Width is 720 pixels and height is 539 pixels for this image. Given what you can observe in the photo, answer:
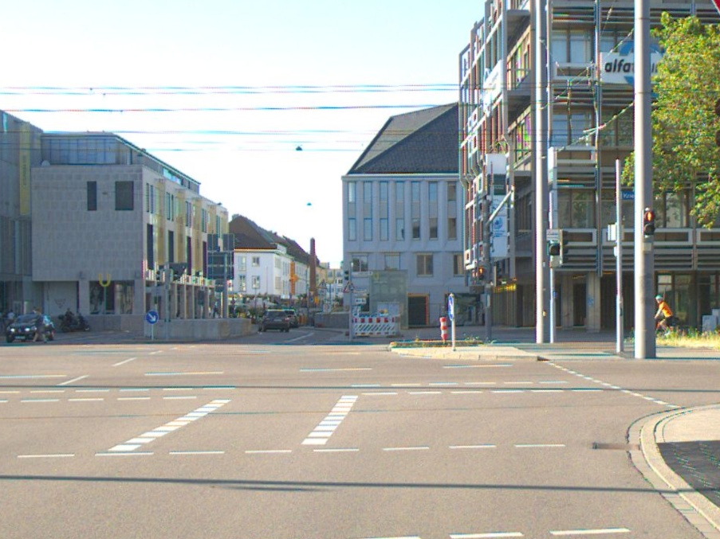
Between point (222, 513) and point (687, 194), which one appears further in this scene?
point (687, 194)

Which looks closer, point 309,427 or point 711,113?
point 309,427

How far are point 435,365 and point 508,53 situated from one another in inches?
1672

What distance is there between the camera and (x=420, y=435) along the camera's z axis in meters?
14.2

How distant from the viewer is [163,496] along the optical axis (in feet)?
32.9

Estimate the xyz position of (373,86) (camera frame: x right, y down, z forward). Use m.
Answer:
(0.36, -4.62, 34.26)

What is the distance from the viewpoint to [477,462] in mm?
11867

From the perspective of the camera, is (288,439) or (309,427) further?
(309,427)

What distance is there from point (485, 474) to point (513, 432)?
3.45m

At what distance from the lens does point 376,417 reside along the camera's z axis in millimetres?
16433

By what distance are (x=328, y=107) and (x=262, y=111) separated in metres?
1.89

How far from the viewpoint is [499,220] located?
66.6 metres

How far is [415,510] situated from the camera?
927 cm

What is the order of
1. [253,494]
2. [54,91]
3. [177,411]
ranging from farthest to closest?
[54,91] > [177,411] > [253,494]

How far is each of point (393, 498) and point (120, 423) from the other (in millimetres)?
7135

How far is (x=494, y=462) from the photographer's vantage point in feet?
39.0

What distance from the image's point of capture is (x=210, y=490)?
1034 centimetres

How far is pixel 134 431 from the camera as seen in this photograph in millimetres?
15102

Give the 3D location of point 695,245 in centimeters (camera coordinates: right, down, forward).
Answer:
(1732, -120, 6529)

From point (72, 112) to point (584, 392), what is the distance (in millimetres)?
21382

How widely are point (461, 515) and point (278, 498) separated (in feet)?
5.27

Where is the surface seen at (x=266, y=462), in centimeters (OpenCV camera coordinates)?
(-86, 171, 1209)

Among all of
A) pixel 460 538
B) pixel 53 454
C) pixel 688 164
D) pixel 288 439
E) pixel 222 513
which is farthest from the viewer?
pixel 688 164
